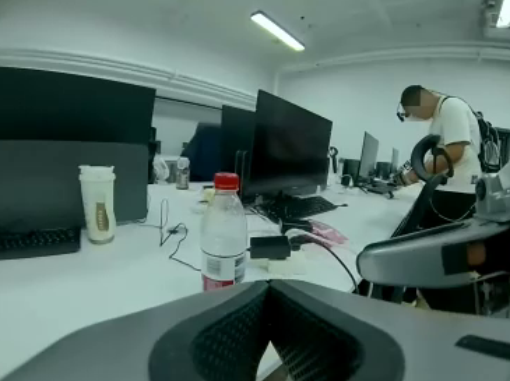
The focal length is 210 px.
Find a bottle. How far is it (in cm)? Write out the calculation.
Pixel: (222, 240)
Opposite edges: (200, 232), (248, 232)
Size in the image = 248 − 200 = 48 px
True size ≈ 6.3 cm
Distance from the camera = focal length × true size ÷ size in the image = 210 × 6.3 ÷ 48 = 27.6 cm
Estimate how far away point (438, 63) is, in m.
2.55
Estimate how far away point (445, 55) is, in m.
2.39
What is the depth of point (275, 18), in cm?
313.8
